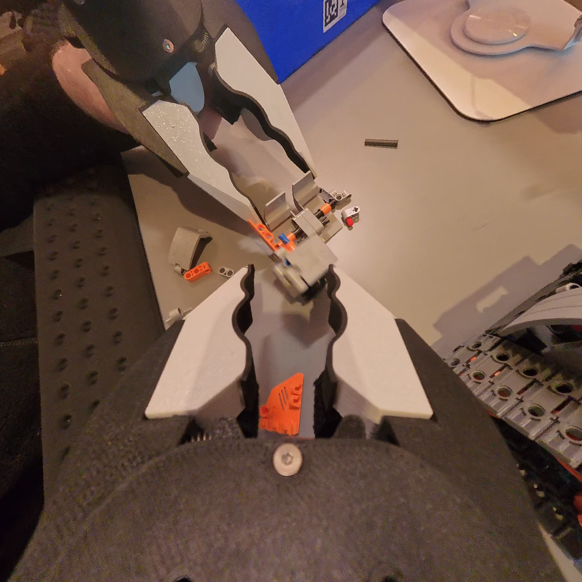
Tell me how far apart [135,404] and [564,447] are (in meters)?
0.147

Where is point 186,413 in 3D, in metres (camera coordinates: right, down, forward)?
(-0.026, 0.031, 0.062)

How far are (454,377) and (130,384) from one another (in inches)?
3.65

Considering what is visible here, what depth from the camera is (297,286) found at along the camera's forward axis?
15.7cm

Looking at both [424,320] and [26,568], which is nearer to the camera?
[26,568]

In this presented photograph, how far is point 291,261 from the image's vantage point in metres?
0.157

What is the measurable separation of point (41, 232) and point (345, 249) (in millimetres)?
296

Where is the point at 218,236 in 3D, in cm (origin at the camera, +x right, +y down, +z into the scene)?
(-7.0, -5.2, 23.4)

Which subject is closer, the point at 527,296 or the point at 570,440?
the point at 570,440

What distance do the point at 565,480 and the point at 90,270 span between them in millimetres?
360

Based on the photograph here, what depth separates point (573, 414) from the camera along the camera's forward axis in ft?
0.313

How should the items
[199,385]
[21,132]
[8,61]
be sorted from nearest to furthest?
[199,385]
[21,132]
[8,61]

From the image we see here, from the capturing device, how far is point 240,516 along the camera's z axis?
42mm

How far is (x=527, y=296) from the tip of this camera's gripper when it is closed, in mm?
172

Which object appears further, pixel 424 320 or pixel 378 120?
pixel 378 120

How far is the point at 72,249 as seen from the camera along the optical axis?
0.228 meters

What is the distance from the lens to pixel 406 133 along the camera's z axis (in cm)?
24.2

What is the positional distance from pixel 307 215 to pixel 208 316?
0.130 meters

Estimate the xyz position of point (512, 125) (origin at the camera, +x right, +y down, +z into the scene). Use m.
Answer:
(0.205, -0.153, 0.226)

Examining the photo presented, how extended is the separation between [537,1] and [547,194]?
25.8 centimetres

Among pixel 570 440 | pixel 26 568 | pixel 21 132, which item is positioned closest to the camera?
pixel 26 568

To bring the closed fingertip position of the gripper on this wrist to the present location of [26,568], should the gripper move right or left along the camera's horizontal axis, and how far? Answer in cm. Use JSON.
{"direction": "left", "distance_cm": 4.3}

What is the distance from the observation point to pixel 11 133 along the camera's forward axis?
0.703ft

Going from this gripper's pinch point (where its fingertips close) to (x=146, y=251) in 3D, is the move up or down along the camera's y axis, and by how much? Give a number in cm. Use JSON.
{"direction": "up", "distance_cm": 2.4}

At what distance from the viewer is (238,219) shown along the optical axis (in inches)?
9.33

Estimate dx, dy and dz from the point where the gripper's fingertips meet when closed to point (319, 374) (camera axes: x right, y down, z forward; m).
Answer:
(0.020, 0.076, 0.026)

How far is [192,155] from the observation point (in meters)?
0.162
